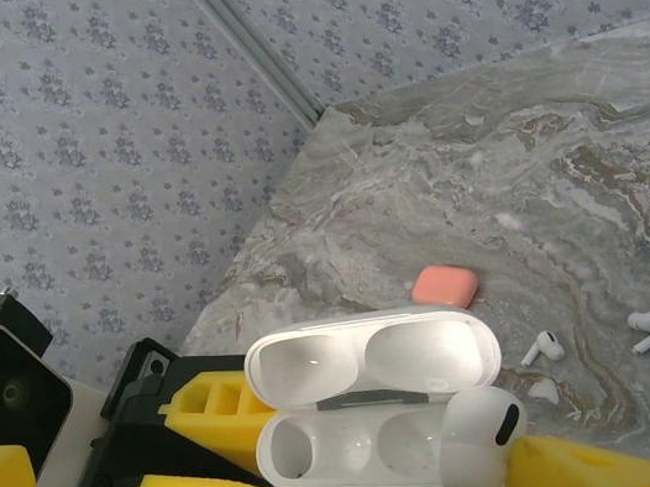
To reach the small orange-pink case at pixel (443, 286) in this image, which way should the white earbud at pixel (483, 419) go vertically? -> up
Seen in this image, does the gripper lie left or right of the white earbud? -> left
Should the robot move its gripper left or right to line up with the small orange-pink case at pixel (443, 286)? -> right
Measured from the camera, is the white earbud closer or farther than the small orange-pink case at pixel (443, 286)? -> closer
